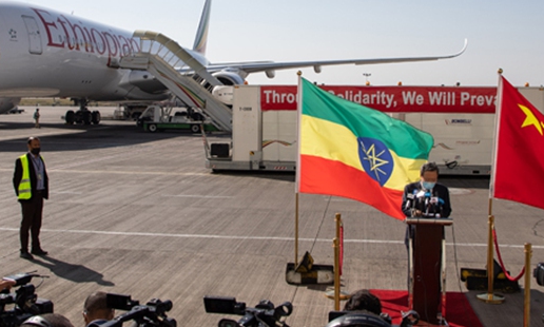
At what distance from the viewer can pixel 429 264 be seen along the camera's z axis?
6.90 meters

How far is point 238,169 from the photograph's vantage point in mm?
19287

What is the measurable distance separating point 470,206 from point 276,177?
20.1 feet

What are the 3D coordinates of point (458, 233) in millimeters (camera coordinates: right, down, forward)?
(3361, 1266, 11388)

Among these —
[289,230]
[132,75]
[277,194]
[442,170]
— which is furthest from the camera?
[132,75]

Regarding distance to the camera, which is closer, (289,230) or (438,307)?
(438,307)

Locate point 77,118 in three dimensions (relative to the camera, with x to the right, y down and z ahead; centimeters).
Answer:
(-1284, -296, 4112)

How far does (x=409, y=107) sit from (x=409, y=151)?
11.2 meters

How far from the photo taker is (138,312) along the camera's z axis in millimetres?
3517

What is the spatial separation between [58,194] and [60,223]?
127 inches

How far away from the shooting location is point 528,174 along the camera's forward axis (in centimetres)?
708

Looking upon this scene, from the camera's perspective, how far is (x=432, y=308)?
22.7 feet

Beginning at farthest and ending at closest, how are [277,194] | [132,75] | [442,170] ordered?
1. [132,75]
2. [442,170]
3. [277,194]

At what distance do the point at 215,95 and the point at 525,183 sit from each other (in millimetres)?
15706

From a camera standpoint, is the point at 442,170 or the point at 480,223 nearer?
the point at 480,223

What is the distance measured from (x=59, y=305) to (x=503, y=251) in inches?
269

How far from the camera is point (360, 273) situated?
8.77 m

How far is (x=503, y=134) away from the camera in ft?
23.6

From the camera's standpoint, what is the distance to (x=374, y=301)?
4.11 m

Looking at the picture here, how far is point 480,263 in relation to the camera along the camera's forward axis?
936 centimetres

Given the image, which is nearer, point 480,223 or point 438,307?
point 438,307

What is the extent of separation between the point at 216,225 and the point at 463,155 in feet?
30.9

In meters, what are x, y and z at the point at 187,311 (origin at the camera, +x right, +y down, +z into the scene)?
(-0.96, 1.68, 7.10)
